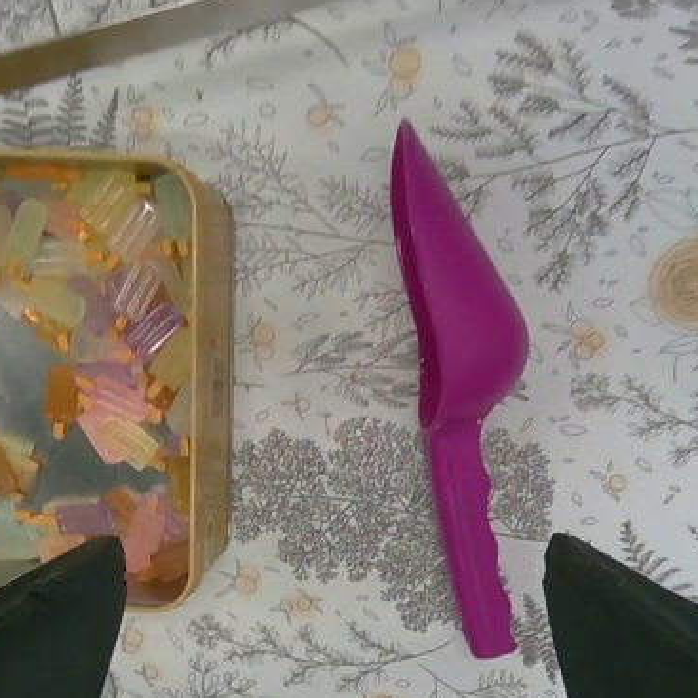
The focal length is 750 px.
1. In image terms, is the magenta scoop @ (465, 310) left of the end effector? (Y/N)
N.
2. how far forward along the gripper's axis is the magenta scoop @ (465, 310) relative to the finger tips
Measure in cm. Roughly is fine. Reply in plain English.
14 centimeters.
